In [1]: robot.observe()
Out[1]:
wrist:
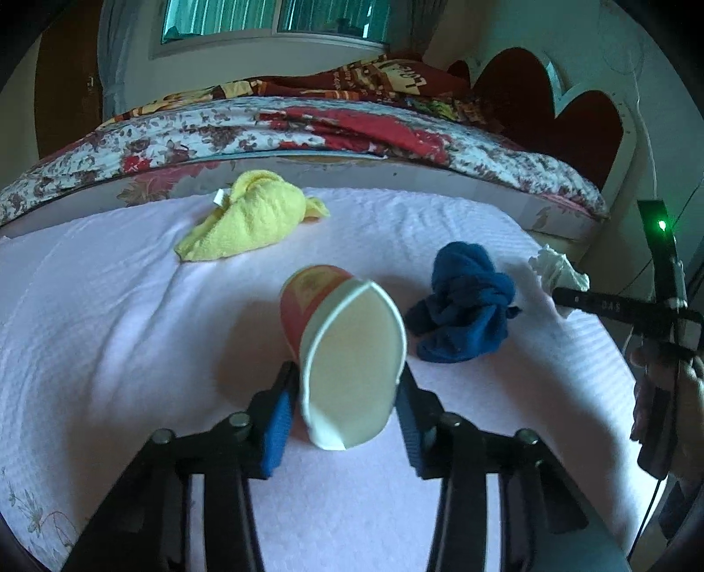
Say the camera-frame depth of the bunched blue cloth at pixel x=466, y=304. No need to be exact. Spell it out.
Fifteen centimetres
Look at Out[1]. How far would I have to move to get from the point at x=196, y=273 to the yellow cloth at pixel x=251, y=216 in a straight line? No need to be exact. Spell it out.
Seven centimetres
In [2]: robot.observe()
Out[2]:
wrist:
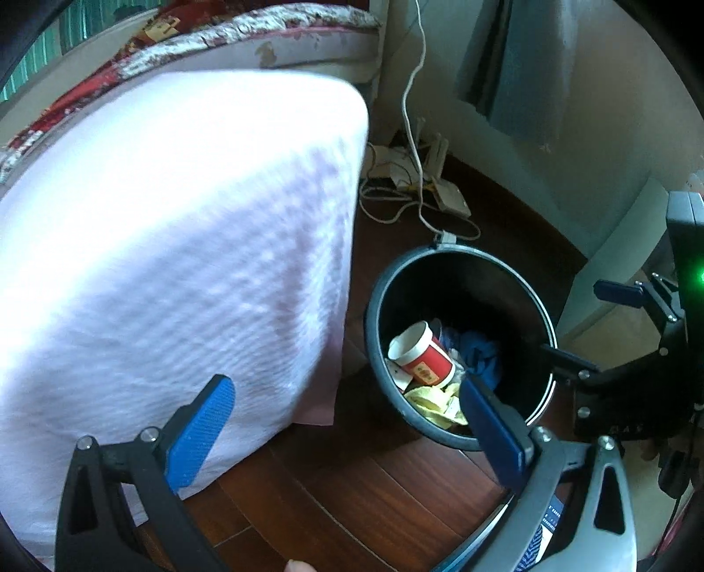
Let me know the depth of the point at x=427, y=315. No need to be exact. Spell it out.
Forty-one centimetres
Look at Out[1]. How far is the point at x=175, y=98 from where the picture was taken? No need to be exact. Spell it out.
Eighty-eight centimetres
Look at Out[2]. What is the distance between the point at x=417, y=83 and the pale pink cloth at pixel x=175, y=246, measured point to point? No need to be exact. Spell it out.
Ninety-eight centimetres
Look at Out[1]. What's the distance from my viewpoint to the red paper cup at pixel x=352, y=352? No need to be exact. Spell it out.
Ten centimetres
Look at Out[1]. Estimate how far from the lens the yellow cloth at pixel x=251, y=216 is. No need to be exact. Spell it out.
Twenty centimetres
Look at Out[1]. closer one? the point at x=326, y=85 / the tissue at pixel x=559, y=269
The tissue at pixel x=559, y=269
